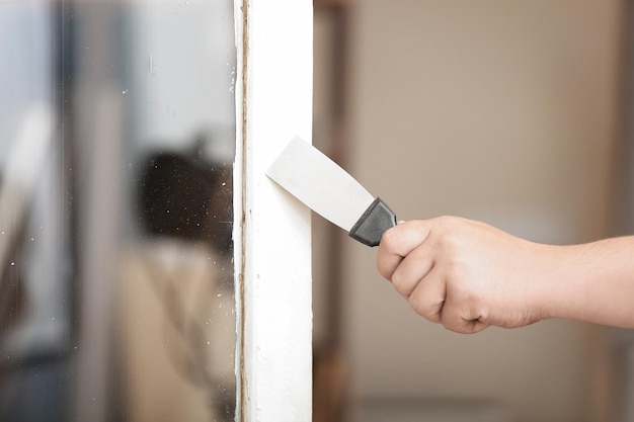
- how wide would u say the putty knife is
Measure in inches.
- 1.3 inches
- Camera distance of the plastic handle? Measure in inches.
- 20.1 inches
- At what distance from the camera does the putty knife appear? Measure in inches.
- 19.8 inches
